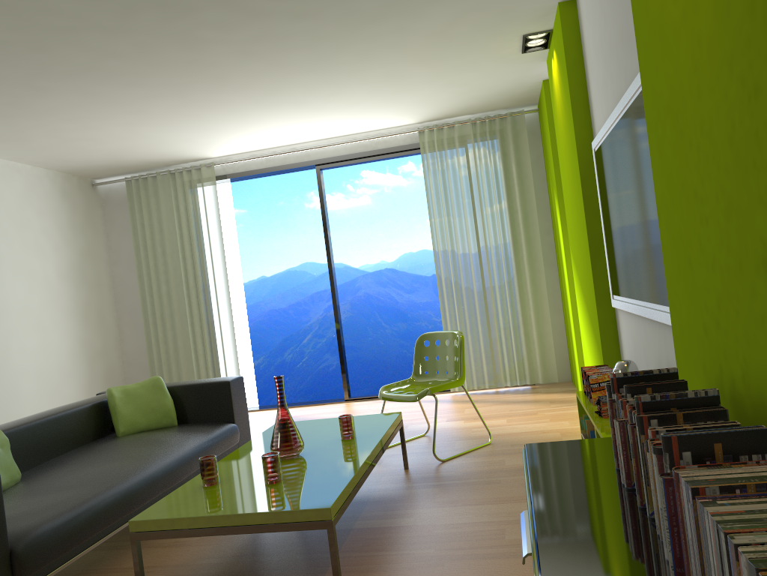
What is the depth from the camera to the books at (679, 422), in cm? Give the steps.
Edge pixels: (657, 410), (657, 512)
Real size across the view ≈ 20.5 cm
Apparent size = 512 − 410 = 102 px
Focal length ≈ 660 px
Depth = focal length × real size / apparent size = 660 × 20.5 / 102 = 132.6 cm
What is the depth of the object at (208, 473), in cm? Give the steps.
Edge pixels: (207, 455), (210, 486)
Real size across the view ≈ 13.9 cm
Apparent size = √((210 − 207)² + (486 − 455)²) = 31 px
Depth = focal length × real size / apparent size = 660 × 13.9 / 31 = 295.9 cm
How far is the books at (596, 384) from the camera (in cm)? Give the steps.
Edge pixels: (594, 365), (594, 404)
Real size across the view ≈ 21.0 cm
Apparent size = 404 − 365 = 39 px
Depth = focal length × real size / apparent size = 660 × 21.0 / 39 = 355.4 cm
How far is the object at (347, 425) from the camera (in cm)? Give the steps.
Edge pixels: (345, 414), (348, 440)
Real size across the view ≈ 13.8 cm
Apparent size = √((348 − 345)² + (440 − 414)²) = 26 px
Depth = focal length × real size / apparent size = 660 × 13.8 / 26 = 350.3 cm
